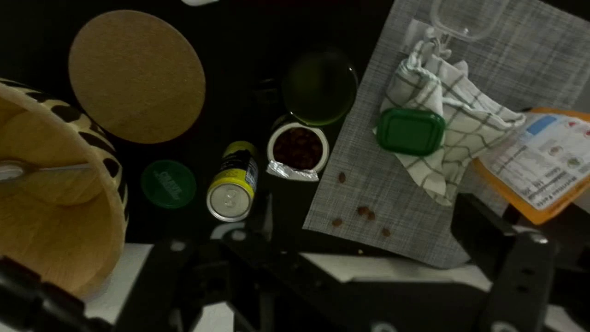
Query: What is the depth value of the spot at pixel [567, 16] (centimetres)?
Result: It's 46.6 centimeters away.
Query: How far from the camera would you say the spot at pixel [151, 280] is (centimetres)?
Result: Estimated at 9.2 centimeters.
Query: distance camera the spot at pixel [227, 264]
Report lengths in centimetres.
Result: Looks like 11.2 centimeters.
